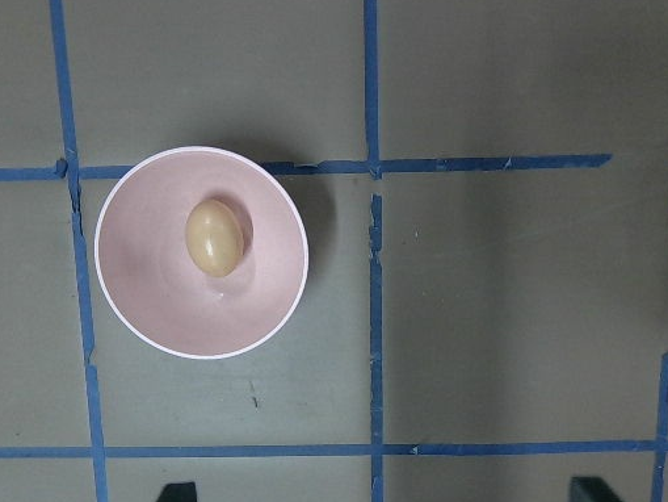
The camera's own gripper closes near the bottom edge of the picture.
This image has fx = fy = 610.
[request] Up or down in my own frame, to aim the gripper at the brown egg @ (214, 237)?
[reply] up
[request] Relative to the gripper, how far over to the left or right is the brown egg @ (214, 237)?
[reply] 10.0 cm to the left
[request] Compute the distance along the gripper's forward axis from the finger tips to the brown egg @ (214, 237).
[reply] 30.2 cm
